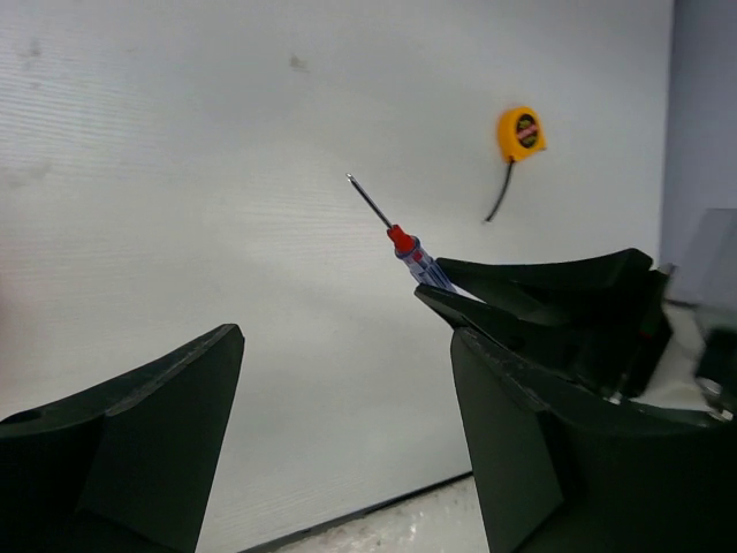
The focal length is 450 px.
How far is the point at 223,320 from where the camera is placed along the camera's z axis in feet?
1.252

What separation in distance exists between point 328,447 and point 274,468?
0.056 meters

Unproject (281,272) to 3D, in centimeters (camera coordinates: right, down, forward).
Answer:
(-7.4, -1.0, 40.3)

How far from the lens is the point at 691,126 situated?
0.713 m

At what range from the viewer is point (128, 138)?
0.334 meters

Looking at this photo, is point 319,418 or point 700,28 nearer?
point 319,418

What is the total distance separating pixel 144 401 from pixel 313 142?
13.98 inches

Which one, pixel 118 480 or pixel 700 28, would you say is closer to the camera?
pixel 118 480

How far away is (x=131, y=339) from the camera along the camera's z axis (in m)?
0.347

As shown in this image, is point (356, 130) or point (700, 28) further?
point (700, 28)

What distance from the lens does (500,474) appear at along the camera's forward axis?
3.97 inches

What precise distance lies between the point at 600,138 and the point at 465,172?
0.836 ft

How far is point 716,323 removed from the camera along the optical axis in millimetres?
129

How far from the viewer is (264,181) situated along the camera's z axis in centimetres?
38.8

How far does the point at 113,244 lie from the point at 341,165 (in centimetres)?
20.6

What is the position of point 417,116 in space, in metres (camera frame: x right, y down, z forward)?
(0.055, -0.171, 0.461)

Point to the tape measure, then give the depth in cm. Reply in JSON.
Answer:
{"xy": [519, 129], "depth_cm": 50.9}

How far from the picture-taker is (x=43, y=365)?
12.58 inches
